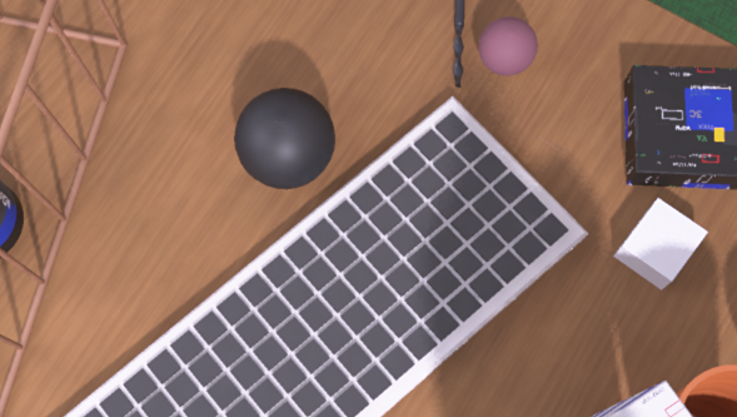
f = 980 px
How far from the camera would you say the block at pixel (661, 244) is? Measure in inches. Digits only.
24.9
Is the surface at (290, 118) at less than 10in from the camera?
No
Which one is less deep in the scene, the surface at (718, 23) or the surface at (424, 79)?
surface at (424, 79)
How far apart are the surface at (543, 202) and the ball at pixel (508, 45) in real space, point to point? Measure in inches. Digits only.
4.2
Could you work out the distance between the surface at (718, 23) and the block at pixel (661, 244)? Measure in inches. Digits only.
33.8
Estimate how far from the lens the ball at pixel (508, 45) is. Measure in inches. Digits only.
26.0
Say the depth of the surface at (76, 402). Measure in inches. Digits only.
24.7
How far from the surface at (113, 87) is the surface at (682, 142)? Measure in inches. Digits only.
15.3
